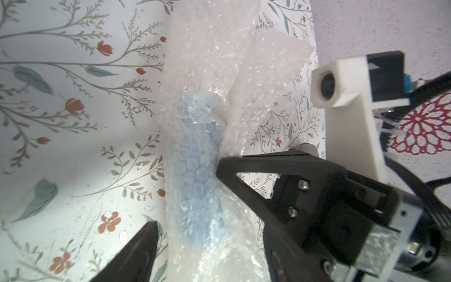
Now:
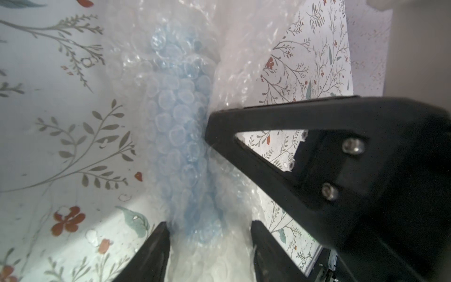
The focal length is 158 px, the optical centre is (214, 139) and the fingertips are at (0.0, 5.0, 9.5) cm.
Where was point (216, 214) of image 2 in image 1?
[222, 227]
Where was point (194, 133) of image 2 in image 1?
[212, 172]
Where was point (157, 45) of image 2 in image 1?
[191, 111]
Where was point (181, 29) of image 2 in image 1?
[205, 102]
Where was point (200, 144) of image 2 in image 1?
[214, 179]
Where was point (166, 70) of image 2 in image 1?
[192, 126]
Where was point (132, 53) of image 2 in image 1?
[173, 113]
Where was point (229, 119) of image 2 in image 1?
[232, 164]
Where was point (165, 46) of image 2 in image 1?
[195, 111]
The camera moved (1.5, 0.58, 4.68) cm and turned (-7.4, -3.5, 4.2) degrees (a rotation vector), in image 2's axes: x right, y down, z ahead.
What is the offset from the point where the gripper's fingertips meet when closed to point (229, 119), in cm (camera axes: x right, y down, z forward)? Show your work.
Match in image 1: (232, 164)
Lens distortion: small, but non-square pixels can throw off triangulation
Depth ≈ 8.1 cm
Right of the camera = (x - centre x) × depth / focal length = (229 - 214) × 8.1 / 158 = 0.8 cm
Down from the camera = (y - centre y) × depth / focal length = (119 - 139) × 8.1 / 158 = -1.0 cm
From the fingertips = (right, down, depth) - fingertips = (0.8, -1.0, 8.1) - (0.0, 5.0, 9.5) = (0.8, -6.0, -1.4) cm
Between the fingers? no
